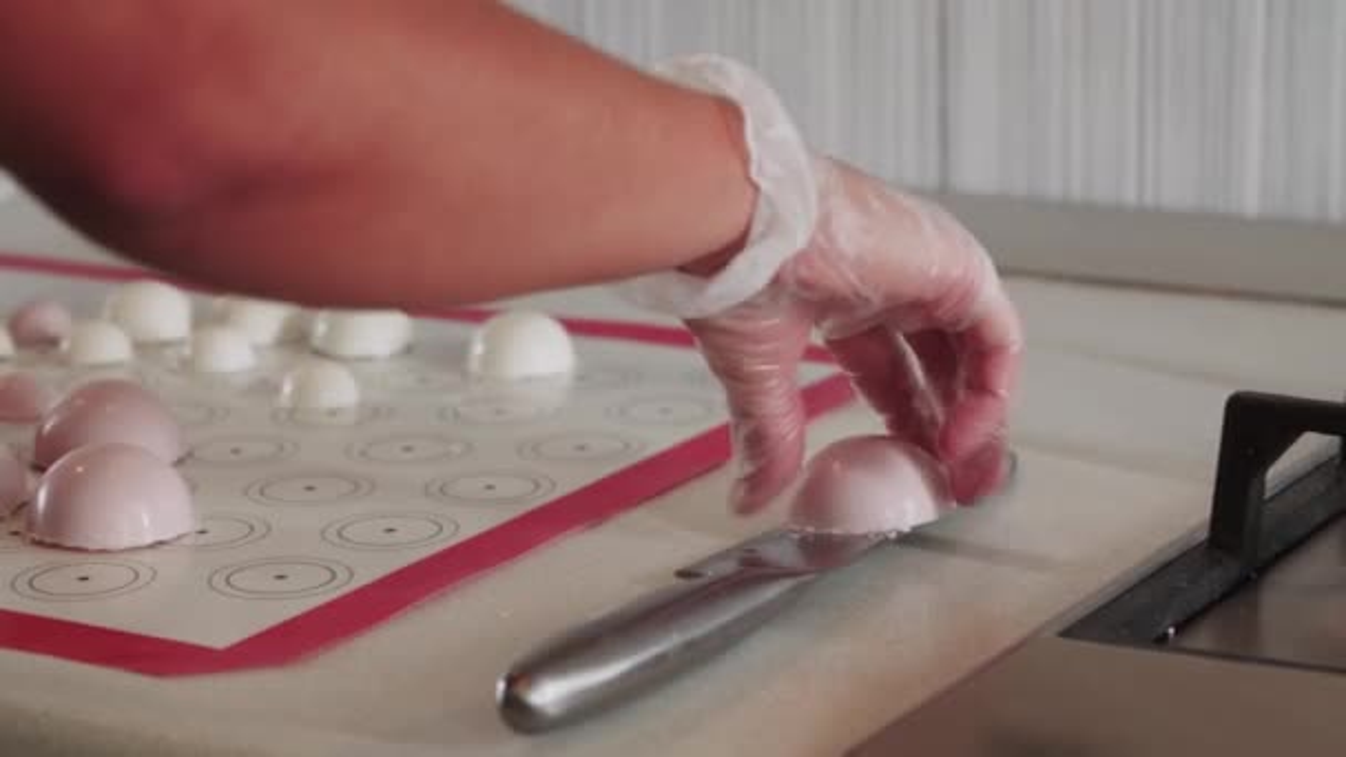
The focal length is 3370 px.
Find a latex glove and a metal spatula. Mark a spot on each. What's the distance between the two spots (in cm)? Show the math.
Latex glove: pixel (853, 299), depth ≈ 117.7 cm
Metal spatula: pixel (669, 627), depth ≈ 106.6 cm
Difference across the image ≈ 12.4 cm
Depth difference = 117.7 - 106.6 = 11.1 cm
Distance = √(difference across the image² + depth difference²) = √(12.4² + 11.1²) = 16.6 cm
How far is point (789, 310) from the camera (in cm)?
118.7
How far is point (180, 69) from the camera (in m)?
0.914
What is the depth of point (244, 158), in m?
0.929
